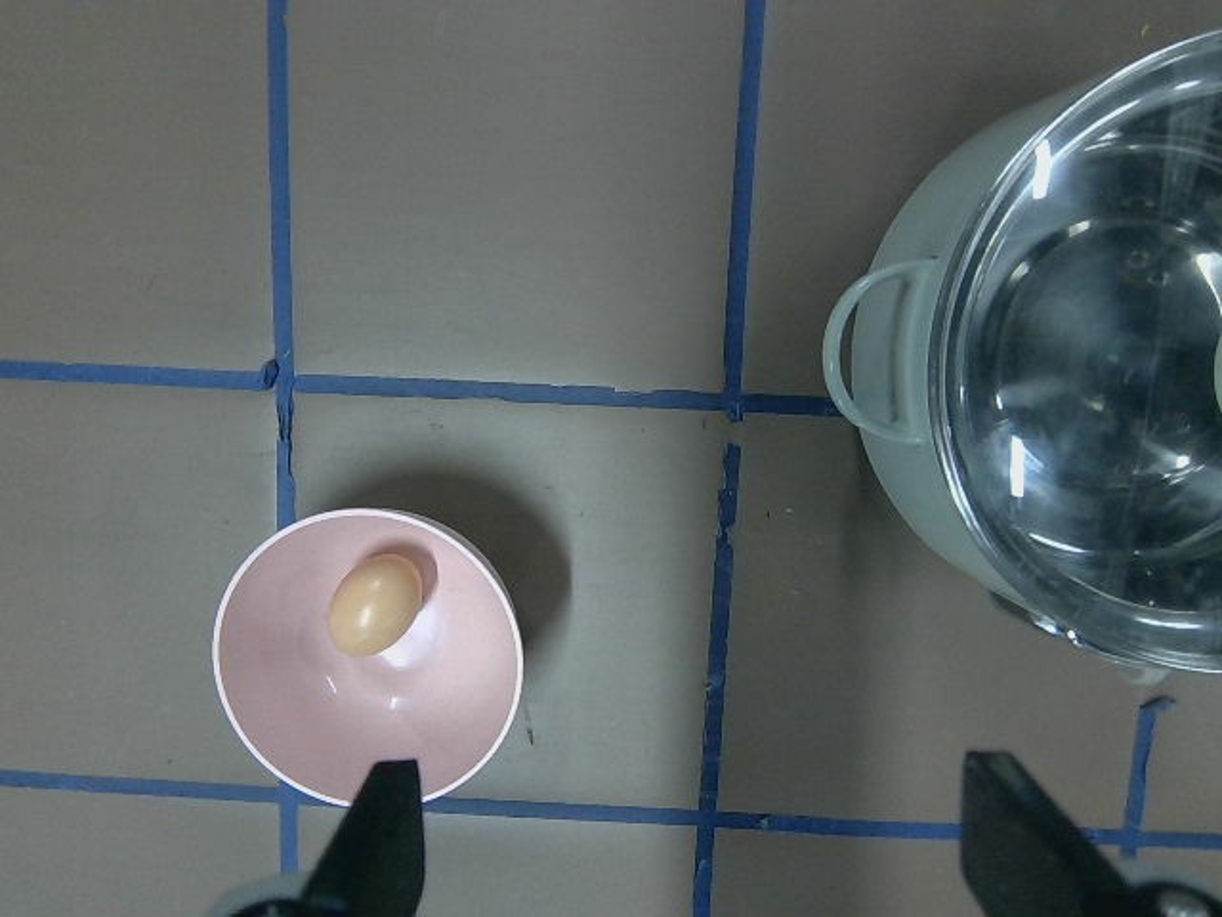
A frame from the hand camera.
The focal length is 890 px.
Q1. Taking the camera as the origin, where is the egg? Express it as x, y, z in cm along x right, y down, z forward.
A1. [-12.2, 7.0, 44.8]

